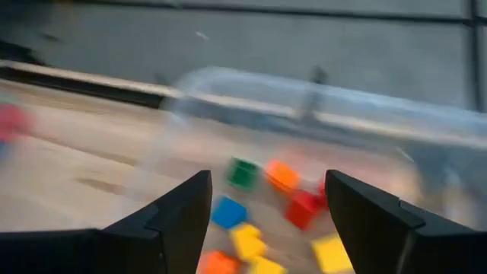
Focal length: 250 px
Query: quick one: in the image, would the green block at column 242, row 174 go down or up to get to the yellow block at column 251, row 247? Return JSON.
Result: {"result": "down"}
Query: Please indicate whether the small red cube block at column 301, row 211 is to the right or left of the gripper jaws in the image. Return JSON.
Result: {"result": "right"}
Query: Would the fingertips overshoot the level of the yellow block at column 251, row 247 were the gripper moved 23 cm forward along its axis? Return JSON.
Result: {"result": true}
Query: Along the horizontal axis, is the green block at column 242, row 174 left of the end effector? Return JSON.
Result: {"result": true}
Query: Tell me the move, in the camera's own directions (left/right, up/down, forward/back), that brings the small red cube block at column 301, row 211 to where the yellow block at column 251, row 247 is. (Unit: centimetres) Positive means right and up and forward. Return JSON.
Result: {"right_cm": -5.5, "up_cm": -3.0, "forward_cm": -2.0}
